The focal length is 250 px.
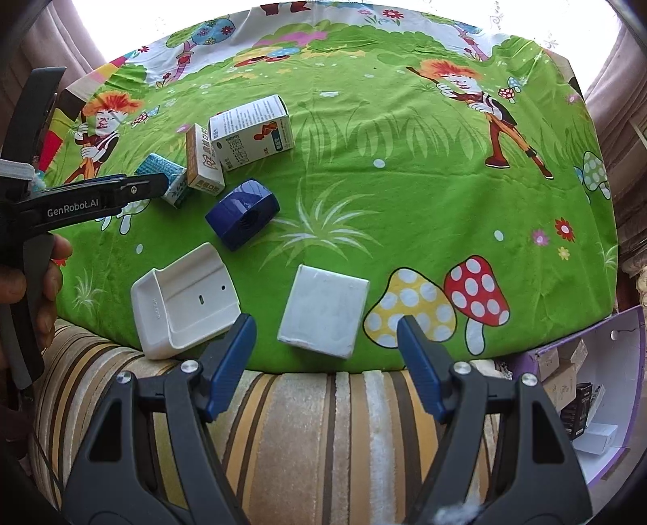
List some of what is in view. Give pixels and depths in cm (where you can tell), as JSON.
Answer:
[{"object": "white tray-like holder", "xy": [186, 299], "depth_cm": 16.4}, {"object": "striped cloth", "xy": [307, 424], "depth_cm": 9.6}, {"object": "purple bin", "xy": [623, 364]}, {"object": "dark blue block", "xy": [243, 214], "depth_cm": 16.0}, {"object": "green cartoon tablecloth", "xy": [404, 182], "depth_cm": 19.5}, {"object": "flat white box", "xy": [324, 311], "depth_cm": 12.6}]

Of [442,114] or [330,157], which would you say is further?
[442,114]

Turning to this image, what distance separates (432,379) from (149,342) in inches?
6.68

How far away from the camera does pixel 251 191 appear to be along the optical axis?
16.9 cm

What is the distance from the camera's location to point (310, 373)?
0.14m

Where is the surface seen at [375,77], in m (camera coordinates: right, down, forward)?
(0.063, -0.229, 0.267)

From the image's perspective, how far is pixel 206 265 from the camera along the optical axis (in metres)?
0.17

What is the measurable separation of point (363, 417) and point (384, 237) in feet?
0.40

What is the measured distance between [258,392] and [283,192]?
14.8 centimetres

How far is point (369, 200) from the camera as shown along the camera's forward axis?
190 millimetres

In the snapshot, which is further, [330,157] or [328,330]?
[330,157]

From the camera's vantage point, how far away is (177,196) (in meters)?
0.18

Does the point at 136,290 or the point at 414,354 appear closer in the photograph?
the point at 414,354

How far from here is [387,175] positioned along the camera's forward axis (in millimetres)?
198

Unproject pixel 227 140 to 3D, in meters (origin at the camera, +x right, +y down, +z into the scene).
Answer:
(-0.082, -0.091, 0.177)

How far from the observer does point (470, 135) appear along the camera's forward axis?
218mm

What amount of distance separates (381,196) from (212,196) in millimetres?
145

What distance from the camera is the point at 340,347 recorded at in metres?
0.12
